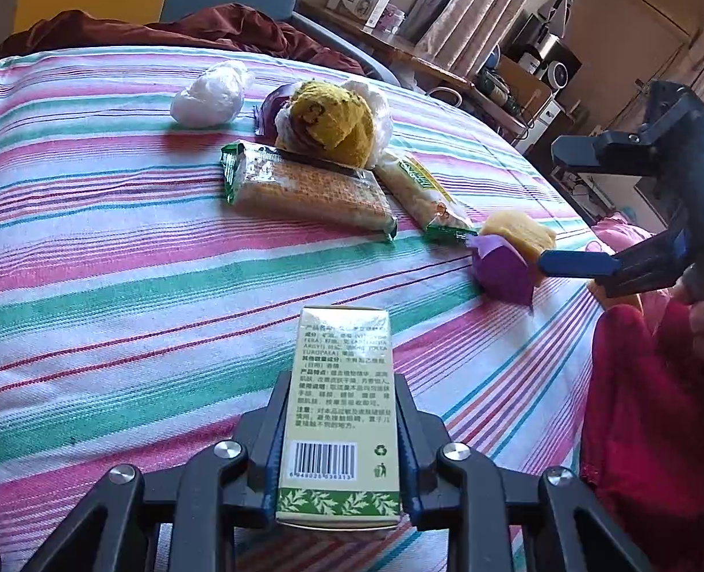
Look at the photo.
striped bedsheet (x, y):
(89, 262)
depth reading for point (407, 25):
133.0cm
pixel of the maroon blanket:
(147, 29)
distance camera to point (465, 88):
112.0cm
purple packet position in the image:
(500, 273)
